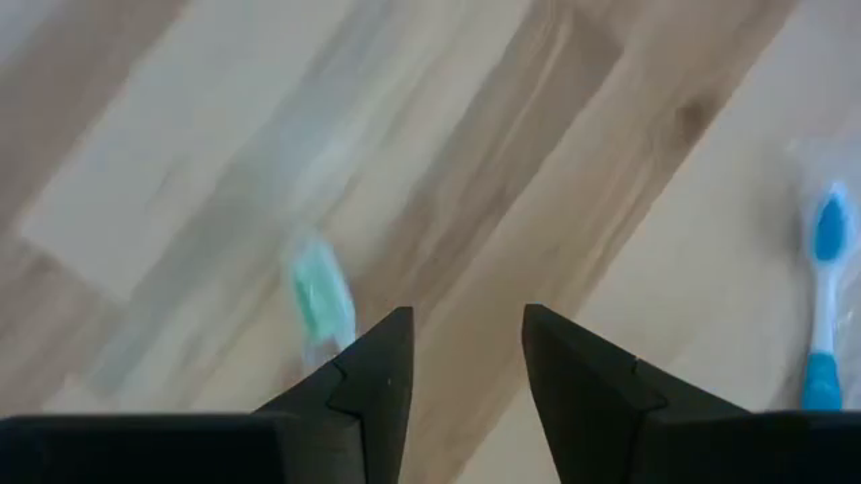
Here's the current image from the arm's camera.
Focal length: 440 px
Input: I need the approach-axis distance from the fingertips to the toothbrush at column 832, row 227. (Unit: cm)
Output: 5.8 cm
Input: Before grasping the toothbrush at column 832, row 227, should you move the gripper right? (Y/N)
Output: Y
